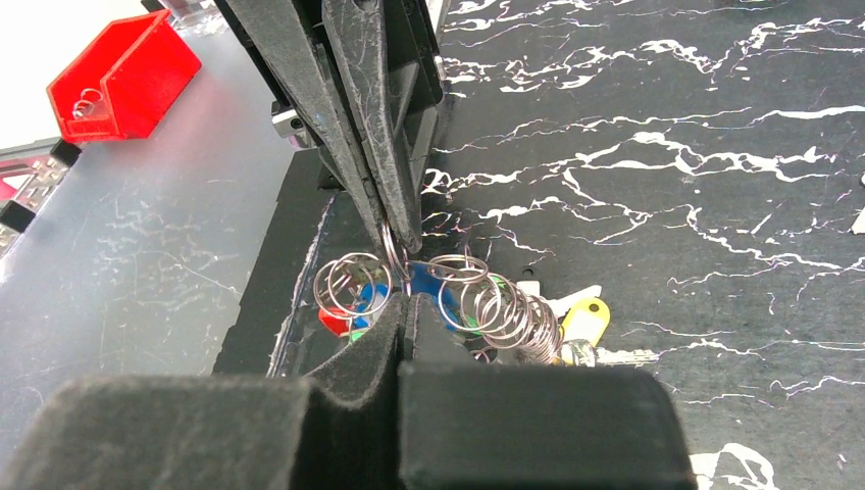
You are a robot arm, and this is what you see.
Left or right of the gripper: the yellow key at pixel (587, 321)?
right
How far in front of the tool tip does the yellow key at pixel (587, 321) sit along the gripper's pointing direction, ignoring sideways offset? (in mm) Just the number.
51
